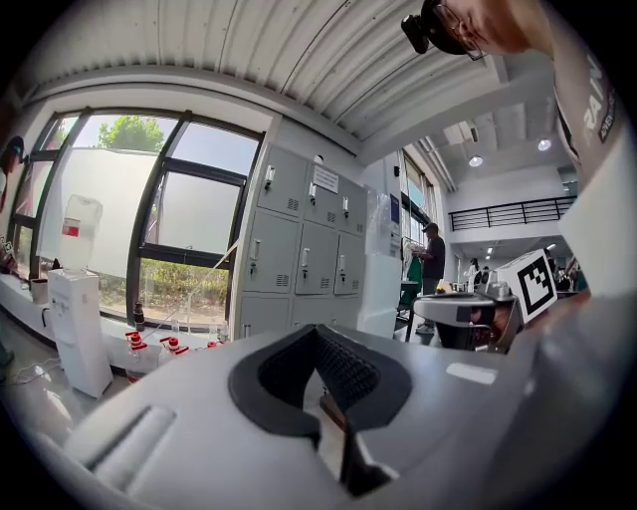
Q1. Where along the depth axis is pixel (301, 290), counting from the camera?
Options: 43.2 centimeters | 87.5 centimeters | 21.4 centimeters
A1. 87.5 centimeters

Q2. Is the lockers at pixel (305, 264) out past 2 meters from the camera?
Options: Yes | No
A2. No

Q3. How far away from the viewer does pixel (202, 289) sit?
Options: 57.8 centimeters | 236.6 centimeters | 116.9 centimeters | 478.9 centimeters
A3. 116.9 centimeters

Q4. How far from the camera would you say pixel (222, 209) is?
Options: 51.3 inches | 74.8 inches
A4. 51.3 inches

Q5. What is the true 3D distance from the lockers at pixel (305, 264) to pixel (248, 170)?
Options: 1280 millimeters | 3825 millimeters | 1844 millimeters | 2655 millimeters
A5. 1280 millimeters

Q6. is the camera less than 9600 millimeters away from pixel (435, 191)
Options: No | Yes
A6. Yes

